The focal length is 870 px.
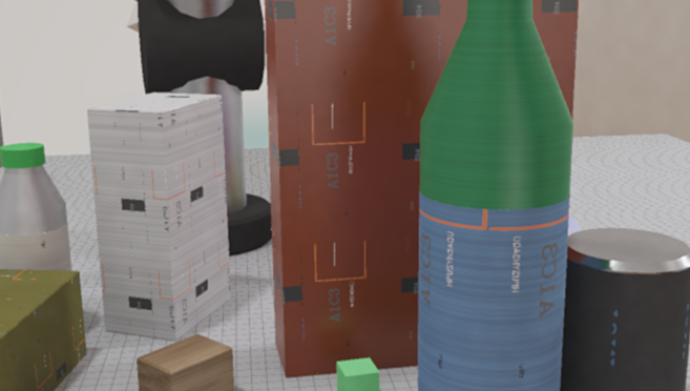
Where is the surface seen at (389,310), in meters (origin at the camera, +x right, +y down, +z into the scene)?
(0.029, 0.077, 0.583)

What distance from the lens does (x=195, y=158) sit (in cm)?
64.9

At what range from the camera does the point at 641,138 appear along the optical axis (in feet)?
4.594

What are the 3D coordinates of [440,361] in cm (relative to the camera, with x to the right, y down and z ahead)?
(4.9, 8.5, 45.0)

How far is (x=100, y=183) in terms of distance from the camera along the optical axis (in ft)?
2.065

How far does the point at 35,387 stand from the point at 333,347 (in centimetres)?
19.0

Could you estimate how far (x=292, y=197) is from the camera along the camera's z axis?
1.809 feet

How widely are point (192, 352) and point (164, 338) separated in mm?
107

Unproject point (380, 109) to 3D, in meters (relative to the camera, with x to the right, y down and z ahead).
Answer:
(0.022, -0.054, 0.549)

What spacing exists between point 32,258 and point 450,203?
33.3cm

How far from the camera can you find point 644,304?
465mm

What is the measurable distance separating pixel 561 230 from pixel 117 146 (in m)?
0.329

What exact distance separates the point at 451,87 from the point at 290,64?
0.457ft

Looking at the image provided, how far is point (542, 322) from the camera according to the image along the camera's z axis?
0.437 m

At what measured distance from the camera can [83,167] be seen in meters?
1.234

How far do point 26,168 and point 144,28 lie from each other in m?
0.220

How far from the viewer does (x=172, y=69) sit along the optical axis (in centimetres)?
79.5

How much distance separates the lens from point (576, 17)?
0.560 meters
